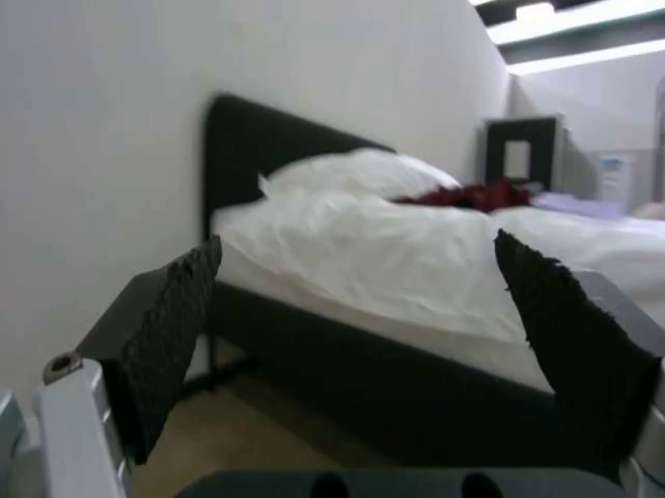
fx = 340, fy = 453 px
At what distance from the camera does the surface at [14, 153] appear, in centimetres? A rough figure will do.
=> 79 cm, roughly.
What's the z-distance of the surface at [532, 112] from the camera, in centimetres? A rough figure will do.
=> That's 452 cm.
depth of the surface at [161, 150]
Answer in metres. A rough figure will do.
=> 1.05 m, roughly.
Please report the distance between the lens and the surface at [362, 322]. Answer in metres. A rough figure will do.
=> Looks like 0.76 m.
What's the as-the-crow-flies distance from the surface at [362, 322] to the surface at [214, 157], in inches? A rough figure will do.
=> I get 28 in.
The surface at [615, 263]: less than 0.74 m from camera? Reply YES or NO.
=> YES
